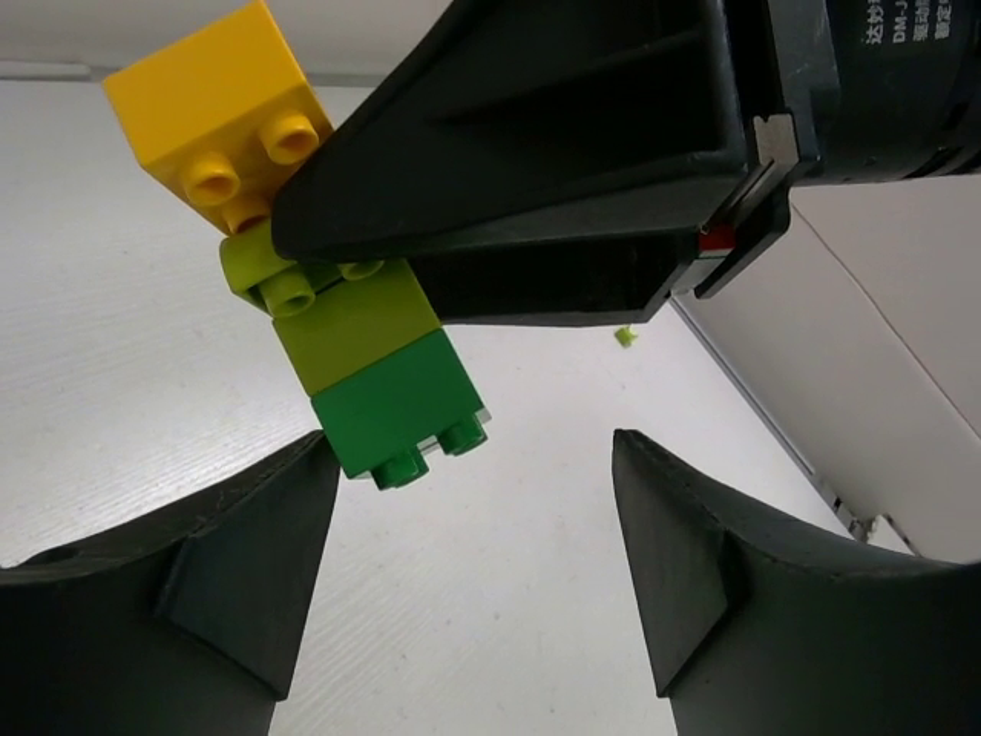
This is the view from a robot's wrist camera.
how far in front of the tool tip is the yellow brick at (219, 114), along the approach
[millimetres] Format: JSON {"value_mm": 16}
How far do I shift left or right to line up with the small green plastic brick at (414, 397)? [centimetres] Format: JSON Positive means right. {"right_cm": -1.0}
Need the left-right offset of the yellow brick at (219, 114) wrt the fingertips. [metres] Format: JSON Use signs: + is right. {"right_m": -0.040}
